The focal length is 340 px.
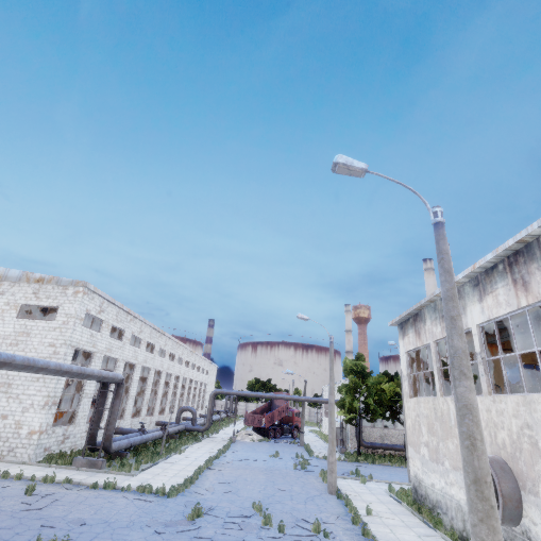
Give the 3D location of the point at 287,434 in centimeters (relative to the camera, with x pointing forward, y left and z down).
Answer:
(5396, -245, 2461)

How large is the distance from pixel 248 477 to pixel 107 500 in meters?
9.69

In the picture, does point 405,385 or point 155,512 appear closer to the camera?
point 155,512

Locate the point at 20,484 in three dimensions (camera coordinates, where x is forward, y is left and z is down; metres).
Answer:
(16.78, 11.95, 10.12)

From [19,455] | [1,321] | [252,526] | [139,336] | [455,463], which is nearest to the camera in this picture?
[252,526]

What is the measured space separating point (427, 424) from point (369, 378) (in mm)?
18878

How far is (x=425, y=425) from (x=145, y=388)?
30.5 m

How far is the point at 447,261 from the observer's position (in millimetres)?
7475

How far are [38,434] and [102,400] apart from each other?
4016mm

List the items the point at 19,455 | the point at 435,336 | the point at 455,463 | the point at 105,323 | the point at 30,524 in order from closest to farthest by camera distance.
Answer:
the point at 30,524 < the point at 455,463 < the point at 435,336 < the point at 19,455 < the point at 105,323

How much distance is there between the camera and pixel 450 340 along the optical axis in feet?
22.9

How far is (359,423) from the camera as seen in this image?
120 ft

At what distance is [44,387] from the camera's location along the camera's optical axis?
22.5 metres

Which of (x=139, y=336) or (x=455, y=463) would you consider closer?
(x=455, y=463)

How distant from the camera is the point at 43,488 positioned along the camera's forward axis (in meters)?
16.5

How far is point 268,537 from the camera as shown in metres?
13.3

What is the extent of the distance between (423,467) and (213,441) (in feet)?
86.2

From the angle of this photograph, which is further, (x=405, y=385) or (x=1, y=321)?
(x=1, y=321)

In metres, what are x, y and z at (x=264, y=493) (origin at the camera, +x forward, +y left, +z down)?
(19.42, 0.39, 11.96)

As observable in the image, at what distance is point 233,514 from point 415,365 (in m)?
12.4

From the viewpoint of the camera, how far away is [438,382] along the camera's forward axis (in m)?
17.4

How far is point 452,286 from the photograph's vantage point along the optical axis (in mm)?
7274

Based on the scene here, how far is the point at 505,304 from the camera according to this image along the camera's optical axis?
12.4 metres
